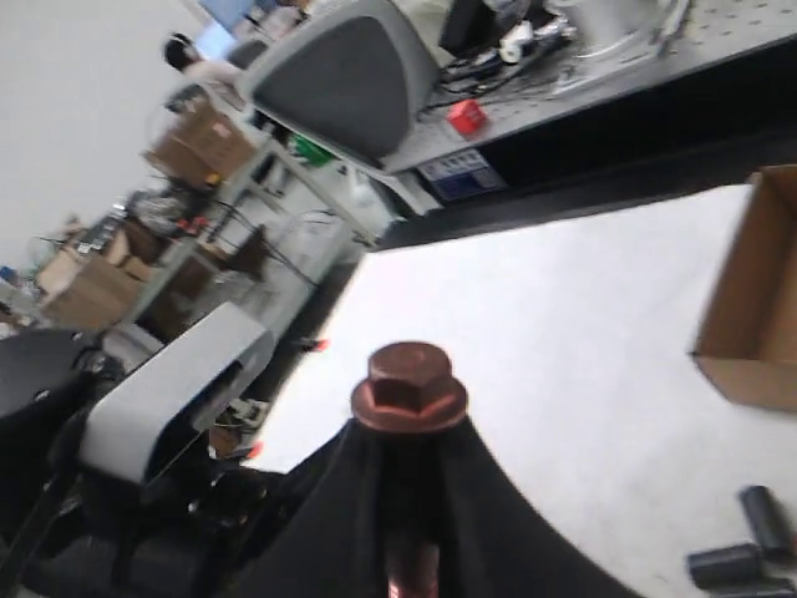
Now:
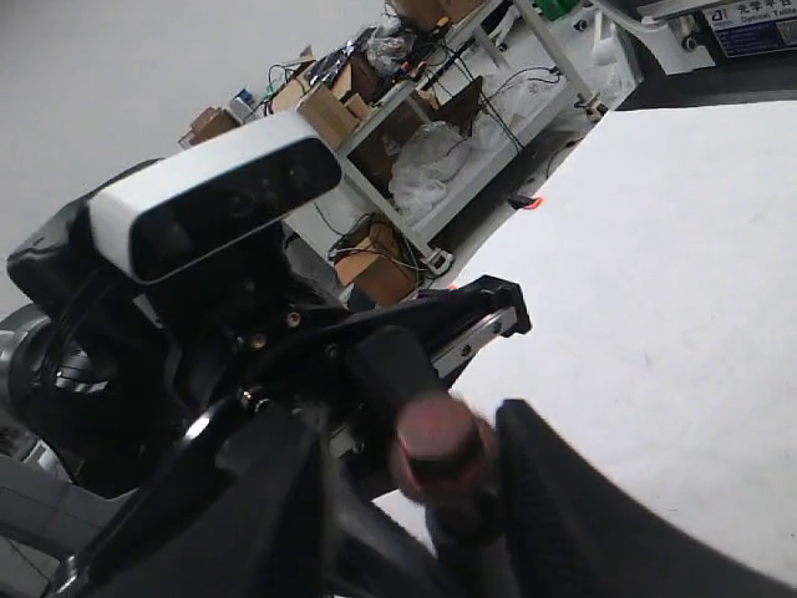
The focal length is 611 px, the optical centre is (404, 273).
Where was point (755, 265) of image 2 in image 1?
[488, 369]
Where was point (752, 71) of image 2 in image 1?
[465, 210]
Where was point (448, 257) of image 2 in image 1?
[264, 406]
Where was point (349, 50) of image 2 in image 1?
[120, 215]
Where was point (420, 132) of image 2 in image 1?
[211, 284]
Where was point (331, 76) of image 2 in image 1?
[104, 243]
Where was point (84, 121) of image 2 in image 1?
out of view
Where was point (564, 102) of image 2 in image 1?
[343, 239]
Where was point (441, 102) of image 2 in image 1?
[227, 253]
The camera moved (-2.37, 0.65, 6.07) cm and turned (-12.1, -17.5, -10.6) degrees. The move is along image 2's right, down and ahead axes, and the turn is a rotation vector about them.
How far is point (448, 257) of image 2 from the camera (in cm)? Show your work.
In image 1: (264, 406)
Lens distortion: small
Without the rotation = (264, 406) rotated by (12.1, 17.5, 10.6) degrees = (444, 263)
Shift in y = 263 - 257 = 6 px, too small to triangulate
Estimated depth ≈ 245.1 cm
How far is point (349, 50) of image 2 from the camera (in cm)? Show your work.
In image 1: (120, 215)
Lens distortion: small
Without the rotation = (120, 215) rotated by (12.1, 17.5, 10.6) degrees = (342, 57)
Shift in x = 342 - 349 = -7 px, too small to triangulate
Estimated depth ≈ 236.3 cm
